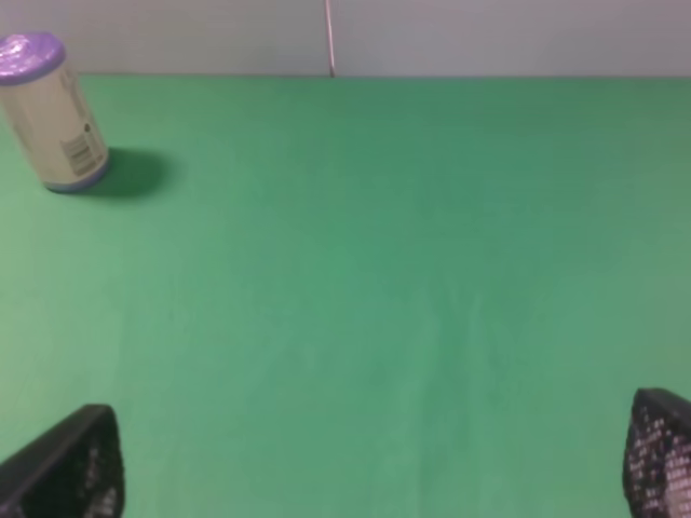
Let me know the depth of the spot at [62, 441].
0.092 m.

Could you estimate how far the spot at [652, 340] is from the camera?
0.429 m.

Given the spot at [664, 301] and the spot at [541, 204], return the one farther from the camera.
The spot at [541, 204].

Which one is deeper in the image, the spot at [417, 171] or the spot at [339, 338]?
The spot at [417, 171].

